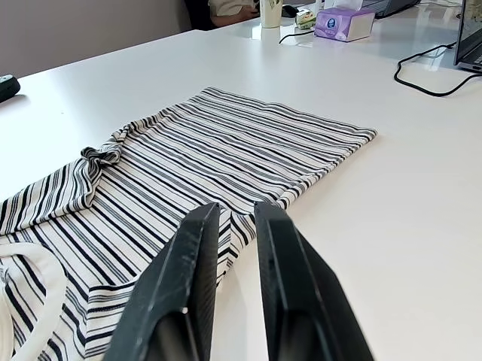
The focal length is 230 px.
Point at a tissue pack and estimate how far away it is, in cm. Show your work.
Location: (344, 22)
Edges: (315, 23), (372, 27)
Apparent span = sqrt((372 - 315)^2 + (27 - 23)^2) = 57 px
True span: about 15.2 cm
Depth = focal length * true span / apparent span = 230 * 15.2 / 57 = 61.3 cm
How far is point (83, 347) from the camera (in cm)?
15.6
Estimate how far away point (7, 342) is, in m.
0.16
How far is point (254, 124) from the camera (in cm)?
35.4
